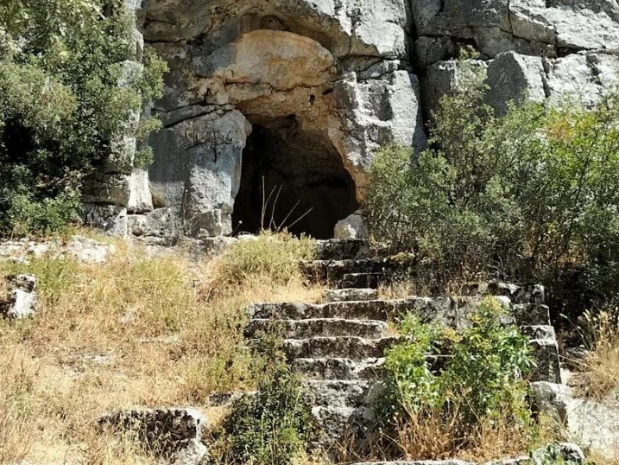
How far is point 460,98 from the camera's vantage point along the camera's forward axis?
34.2 ft

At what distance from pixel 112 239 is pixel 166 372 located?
385cm

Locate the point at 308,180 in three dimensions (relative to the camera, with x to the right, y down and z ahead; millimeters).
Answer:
(-6, -905, 15389)

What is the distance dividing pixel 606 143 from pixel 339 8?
4936mm

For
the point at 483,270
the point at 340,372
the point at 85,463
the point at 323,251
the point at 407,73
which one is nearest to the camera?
the point at 85,463

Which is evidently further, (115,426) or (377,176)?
(377,176)

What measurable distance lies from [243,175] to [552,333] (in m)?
8.65

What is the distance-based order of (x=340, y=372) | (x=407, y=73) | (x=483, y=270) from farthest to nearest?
(x=407, y=73) > (x=483, y=270) > (x=340, y=372)

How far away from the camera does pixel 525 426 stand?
5.65 meters

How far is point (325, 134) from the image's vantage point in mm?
13447

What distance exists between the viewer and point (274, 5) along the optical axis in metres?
12.3

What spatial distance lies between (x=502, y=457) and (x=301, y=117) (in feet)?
28.4

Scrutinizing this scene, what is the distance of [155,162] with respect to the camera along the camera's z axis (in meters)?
12.4

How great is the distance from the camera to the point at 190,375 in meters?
6.92

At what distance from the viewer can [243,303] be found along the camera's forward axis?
8.19 m

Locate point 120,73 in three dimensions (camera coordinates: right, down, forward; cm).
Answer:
(-245, -206, 1163)

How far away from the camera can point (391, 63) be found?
12.5 meters

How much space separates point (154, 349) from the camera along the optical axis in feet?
24.7

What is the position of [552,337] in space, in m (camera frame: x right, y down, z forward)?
(1.95, 0.84, 6.92)

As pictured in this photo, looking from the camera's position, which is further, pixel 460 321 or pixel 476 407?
pixel 460 321

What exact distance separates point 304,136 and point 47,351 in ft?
25.0

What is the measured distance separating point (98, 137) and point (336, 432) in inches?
256

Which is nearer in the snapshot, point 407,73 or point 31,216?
point 31,216
